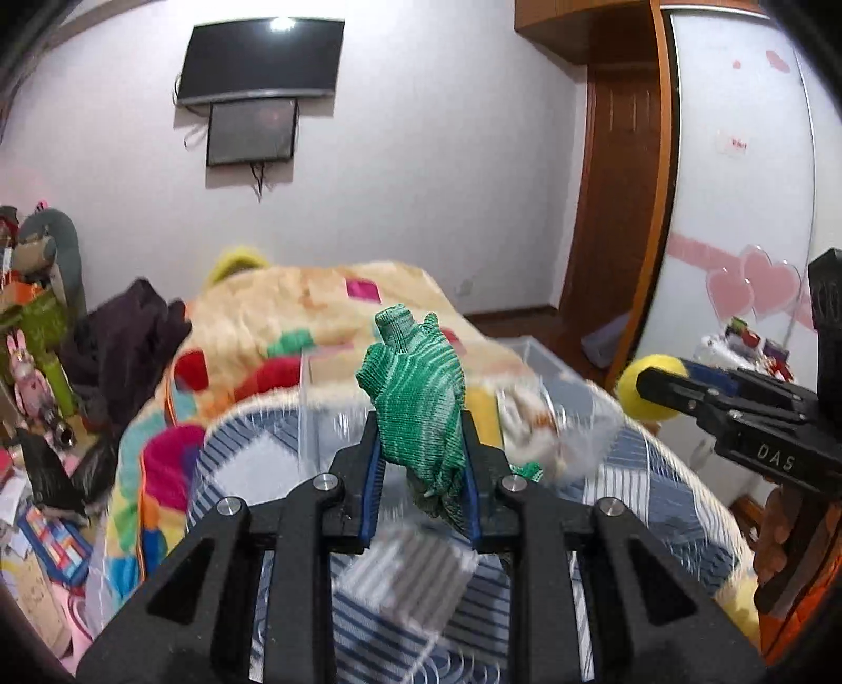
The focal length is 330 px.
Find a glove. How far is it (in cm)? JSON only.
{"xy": [415, 405], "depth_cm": 10.3}
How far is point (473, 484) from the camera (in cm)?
7.8
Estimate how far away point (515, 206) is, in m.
1.867
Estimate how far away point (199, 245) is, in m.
1.161
